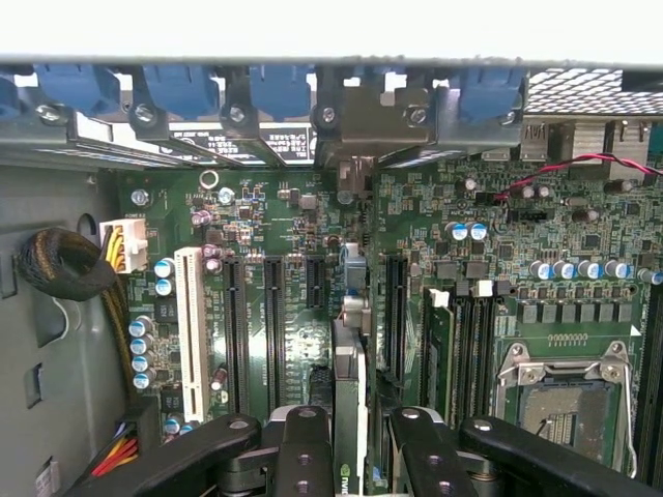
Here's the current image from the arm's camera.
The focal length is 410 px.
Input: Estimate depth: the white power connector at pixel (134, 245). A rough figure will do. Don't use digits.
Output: Eighteen centimetres.
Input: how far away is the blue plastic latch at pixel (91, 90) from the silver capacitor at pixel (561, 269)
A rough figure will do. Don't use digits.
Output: Twenty-one centimetres.
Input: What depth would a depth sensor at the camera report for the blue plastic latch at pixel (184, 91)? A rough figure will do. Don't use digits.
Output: Eight centimetres.
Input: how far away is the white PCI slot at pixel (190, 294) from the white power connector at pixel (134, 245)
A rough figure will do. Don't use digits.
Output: Three centimetres.
